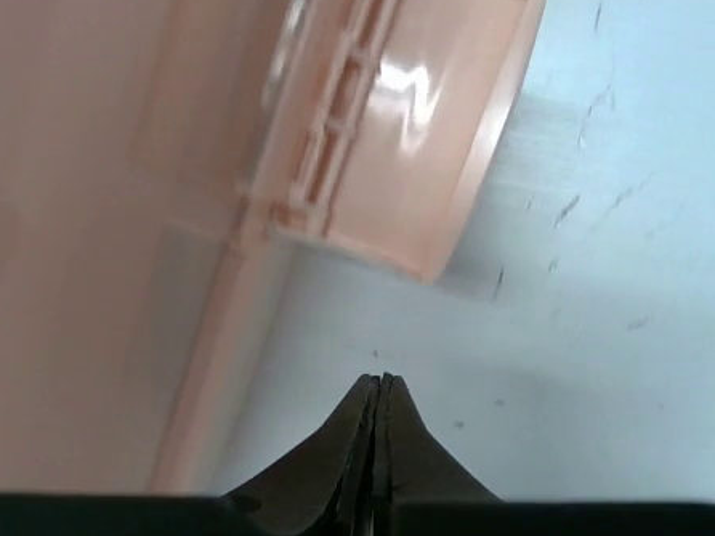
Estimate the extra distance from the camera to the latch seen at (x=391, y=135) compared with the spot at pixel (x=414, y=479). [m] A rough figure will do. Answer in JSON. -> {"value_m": 0.10}
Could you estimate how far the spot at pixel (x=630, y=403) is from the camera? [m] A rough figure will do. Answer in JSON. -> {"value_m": 0.27}
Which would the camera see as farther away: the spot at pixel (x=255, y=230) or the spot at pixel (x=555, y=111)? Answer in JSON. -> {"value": "spot at pixel (x=555, y=111)"}
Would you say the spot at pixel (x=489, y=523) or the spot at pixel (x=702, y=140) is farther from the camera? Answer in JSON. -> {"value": "spot at pixel (x=702, y=140)"}
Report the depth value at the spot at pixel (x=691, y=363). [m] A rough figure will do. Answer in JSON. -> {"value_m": 0.27}
